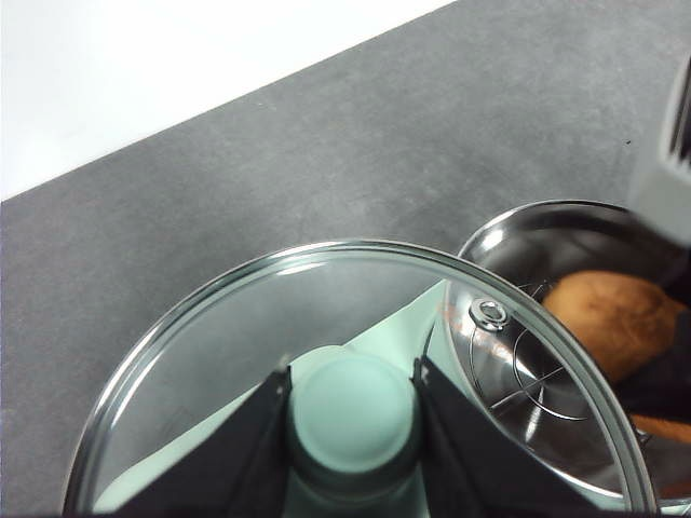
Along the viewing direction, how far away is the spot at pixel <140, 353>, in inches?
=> 5.9in.
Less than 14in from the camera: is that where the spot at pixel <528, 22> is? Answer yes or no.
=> No.
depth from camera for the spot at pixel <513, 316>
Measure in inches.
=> 6.4in.
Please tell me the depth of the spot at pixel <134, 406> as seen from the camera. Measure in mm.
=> 143mm.
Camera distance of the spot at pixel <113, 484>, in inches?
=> 5.3in.
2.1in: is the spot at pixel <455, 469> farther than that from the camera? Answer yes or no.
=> Yes.
